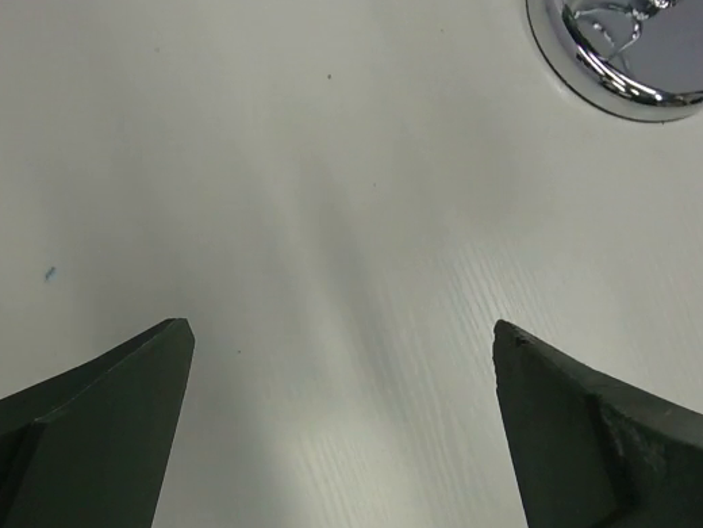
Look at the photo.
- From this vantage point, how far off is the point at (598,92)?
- Maybe 30.7 centimetres.
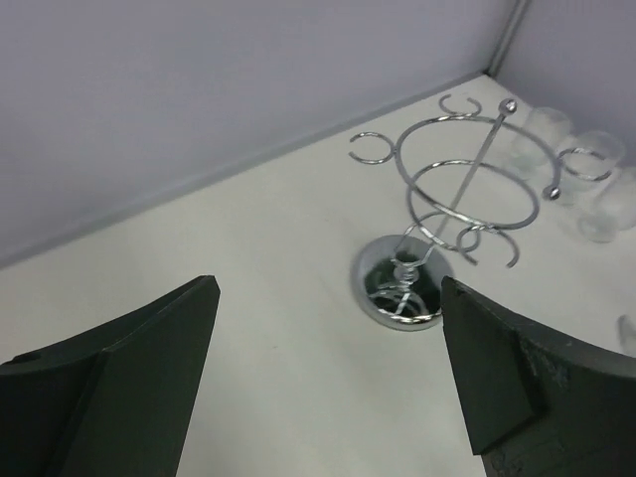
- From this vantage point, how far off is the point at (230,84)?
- Maybe 56.7 centimetres.
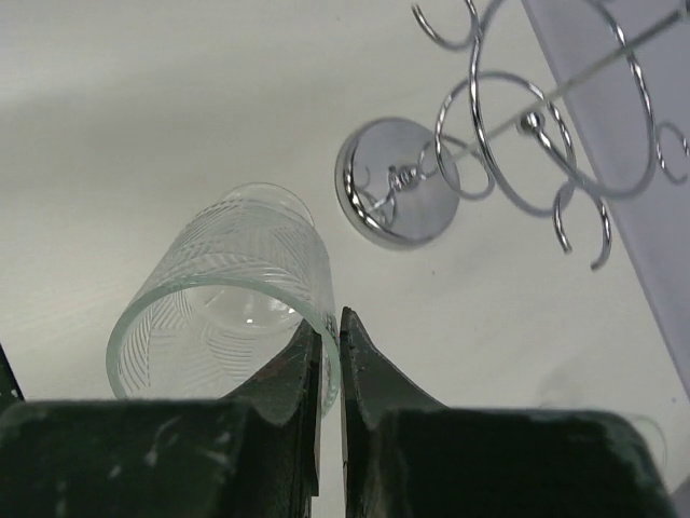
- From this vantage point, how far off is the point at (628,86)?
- Maybe 55.0 centimetres.
